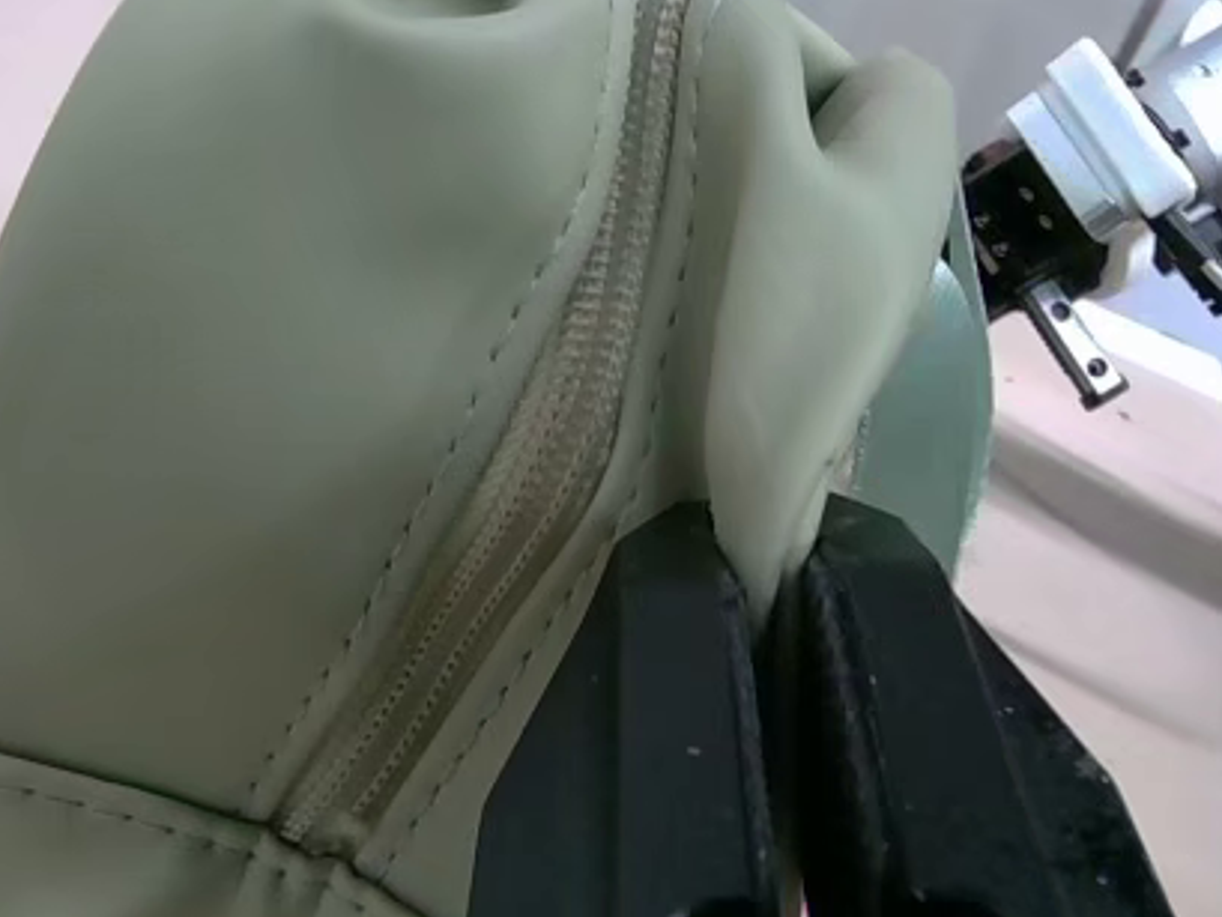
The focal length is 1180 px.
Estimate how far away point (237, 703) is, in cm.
10.5
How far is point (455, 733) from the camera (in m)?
0.100
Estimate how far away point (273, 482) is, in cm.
10.1
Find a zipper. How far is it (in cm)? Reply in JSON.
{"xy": [545, 470], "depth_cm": 10.0}
